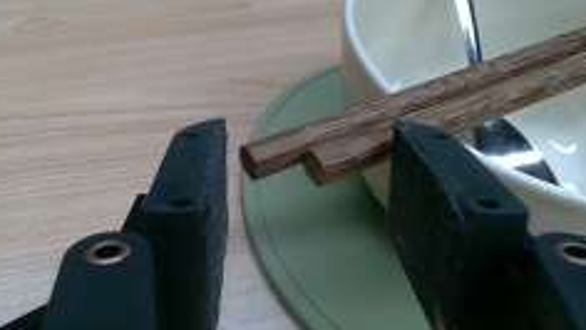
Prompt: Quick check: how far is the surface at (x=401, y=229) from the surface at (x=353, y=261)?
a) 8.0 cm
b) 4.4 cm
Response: a

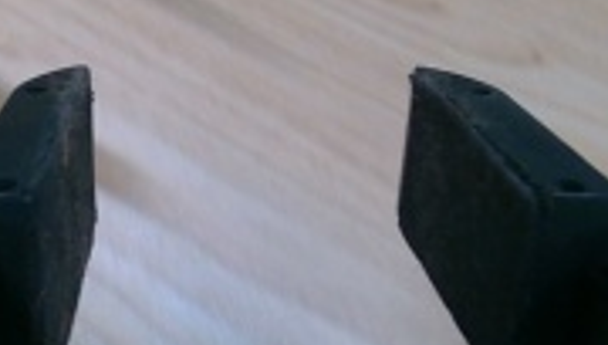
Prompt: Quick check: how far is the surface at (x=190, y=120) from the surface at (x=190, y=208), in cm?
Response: 2.6 cm

